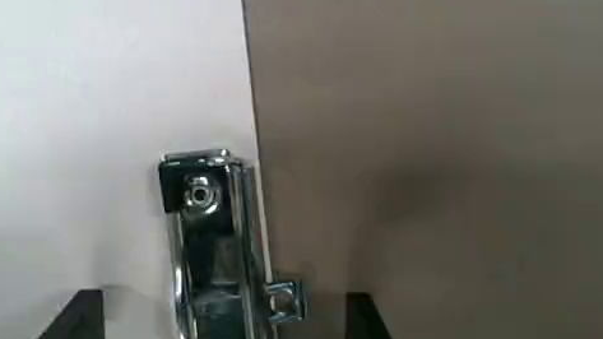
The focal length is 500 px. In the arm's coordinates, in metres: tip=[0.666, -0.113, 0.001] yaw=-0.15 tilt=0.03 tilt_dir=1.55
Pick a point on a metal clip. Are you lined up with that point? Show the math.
Metal clip: pixel (230, 307)
Spot straight below the gripper: (227, 306)
Offset right in the picture ~ 0.002 m
Offset up in the picture ~ 0.003 m
Picture right, in the arm's axes = (cos(yaw), sin(yaw)) = (cos(-0.15), sin(-0.15)) = (0.989, -0.149)
Picture up, in the arm's axes = (-sin(yaw), cos(yaw)) = (0.149, 0.989)
Move = offset right * picture right + offset up * picture up = 0.002 * (0.989, -0.149) + 0.003 * (0.149, 0.989) = (0.002, 0.003) m
New position = tip + move = (0.666, -0.113) + (0.002, 0.003) = (0.668, -0.110) m
Distance to move = sqrt(0.002**2 + 0.003**2) = 0.004 m
Lined up (within 0.02 m)? 0.004 < 0.02, so yes
